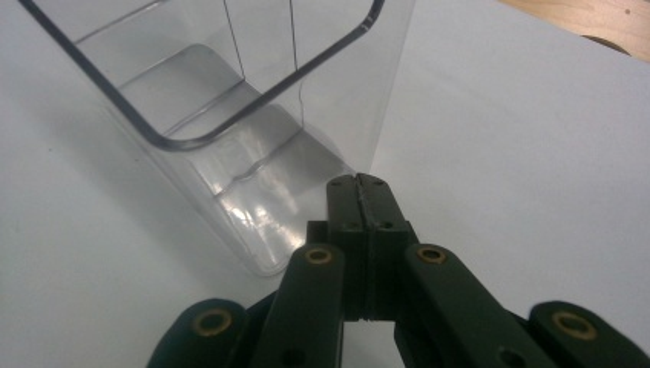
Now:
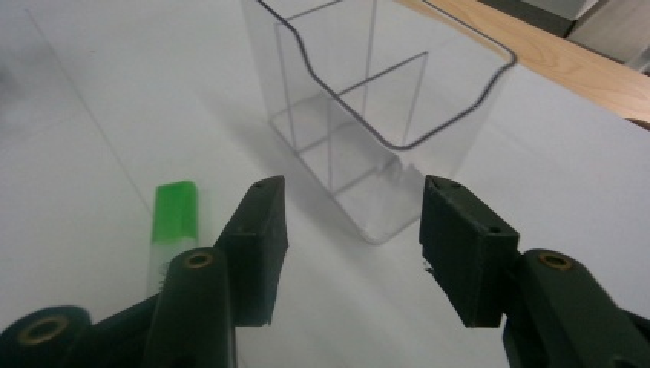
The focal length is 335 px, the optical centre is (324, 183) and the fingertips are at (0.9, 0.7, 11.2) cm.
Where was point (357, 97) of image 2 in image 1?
[227, 43]
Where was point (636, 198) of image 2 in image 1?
[604, 136]
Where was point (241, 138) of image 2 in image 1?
[62, 135]
